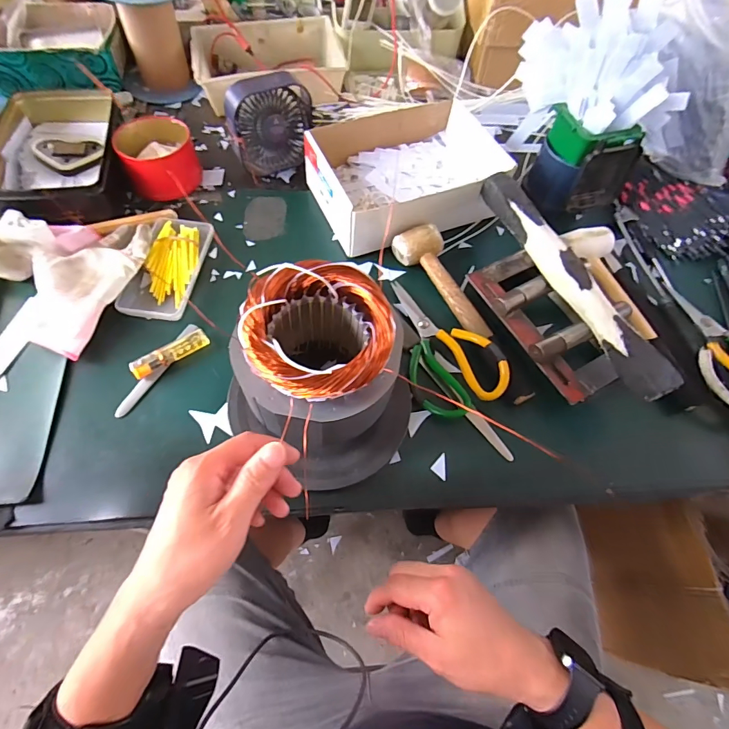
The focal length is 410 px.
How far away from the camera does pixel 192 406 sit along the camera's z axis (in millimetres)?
443

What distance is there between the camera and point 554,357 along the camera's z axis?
18.73 inches

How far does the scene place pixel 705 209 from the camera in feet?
1.954

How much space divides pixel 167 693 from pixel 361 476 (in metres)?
0.219

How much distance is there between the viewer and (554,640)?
331 millimetres

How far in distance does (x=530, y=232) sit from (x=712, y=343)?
0.255 meters

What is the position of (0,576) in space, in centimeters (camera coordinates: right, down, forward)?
(-93.1, 54.0, 99.7)

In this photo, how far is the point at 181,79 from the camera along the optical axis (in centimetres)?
73.1

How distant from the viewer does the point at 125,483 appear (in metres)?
0.390

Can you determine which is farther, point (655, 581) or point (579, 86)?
point (655, 581)

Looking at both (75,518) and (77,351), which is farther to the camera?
(77,351)

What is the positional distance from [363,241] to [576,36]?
33.6 centimetres

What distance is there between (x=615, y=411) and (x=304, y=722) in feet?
1.642

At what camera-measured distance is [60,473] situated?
15.66 inches

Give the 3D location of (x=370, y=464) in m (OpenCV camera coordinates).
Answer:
(0.005, 0.103, 0.414)

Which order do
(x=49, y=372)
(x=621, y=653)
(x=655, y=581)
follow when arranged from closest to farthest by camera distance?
(x=49, y=372) < (x=655, y=581) < (x=621, y=653)

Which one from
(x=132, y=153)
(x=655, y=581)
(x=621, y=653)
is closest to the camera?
(x=132, y=153)

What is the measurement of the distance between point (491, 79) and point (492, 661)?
860 millimetres

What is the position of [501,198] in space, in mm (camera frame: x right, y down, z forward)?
(169, -206, 512)

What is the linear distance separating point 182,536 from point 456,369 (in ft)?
1.087

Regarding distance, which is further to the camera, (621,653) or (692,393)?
(621,653)

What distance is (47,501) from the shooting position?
38.6cm

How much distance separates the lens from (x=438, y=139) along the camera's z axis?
64.4 centimetres
